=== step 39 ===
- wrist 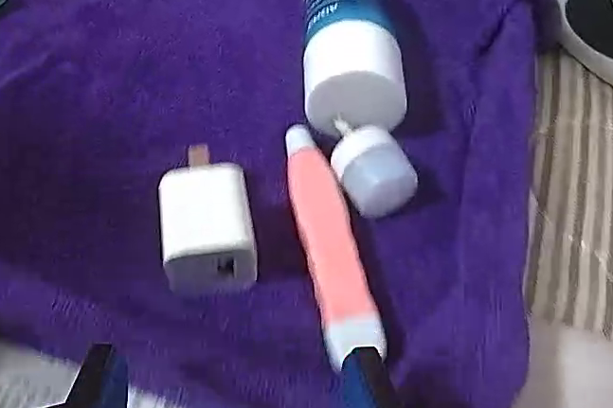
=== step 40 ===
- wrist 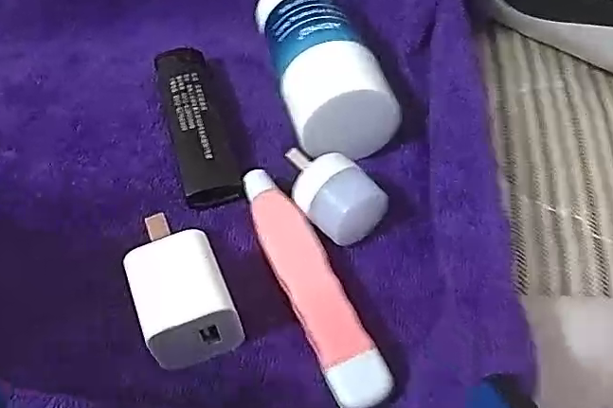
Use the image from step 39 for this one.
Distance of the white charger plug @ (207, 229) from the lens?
0.164 m

